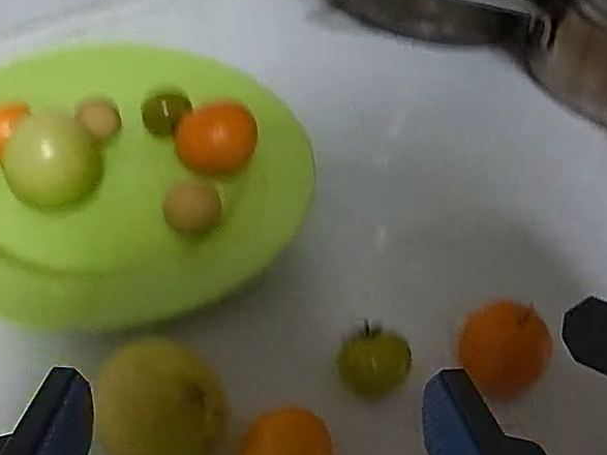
1. If this photo were flipped left to right, would the yellow-green fruit at pixel (160, 410) appear to the left or right of the green apple?
Left
2. With a dark bar growing down from the image's top, would the green apple stay uncovered longer than the green tomato at pixel (373, 363)?
No
3. When the yellow-green fruit at pixel (160, 410) is dragged toward the photo's centre, which side of it trails, left or right?
Left
4. Which is horizontally closer to the right edge of the image, the green apple or the larger orange at pixel (505, 347)?
The larger orange
5. If you cut the photo vertically between the green tomato at pixel (373, 363) and the larger orange at pixel (505, 347), would the larger orange at pixel (505, 347) be on the right-hand piece?
Yes
6. Rebuilding this photo as paper cutout layers, should the green apple be placed in front of the yellow-green fruit at pixel (160, 410)?
No
